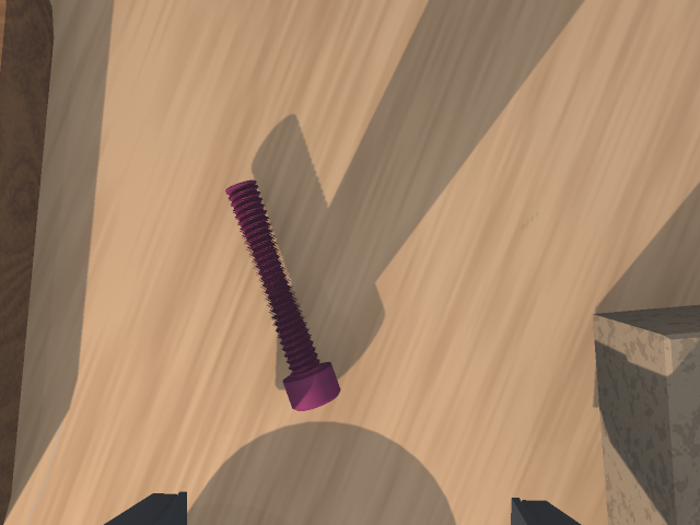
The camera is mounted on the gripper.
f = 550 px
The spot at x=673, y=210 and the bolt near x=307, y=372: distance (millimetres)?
98 mm
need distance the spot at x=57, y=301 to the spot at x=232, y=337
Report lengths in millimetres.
45 mm
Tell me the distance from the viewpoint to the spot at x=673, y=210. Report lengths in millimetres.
135 mm
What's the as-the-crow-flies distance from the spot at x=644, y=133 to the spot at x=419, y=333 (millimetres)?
74 mm
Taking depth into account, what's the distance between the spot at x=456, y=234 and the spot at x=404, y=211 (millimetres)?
14 mm
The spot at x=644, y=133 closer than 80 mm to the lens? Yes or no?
no
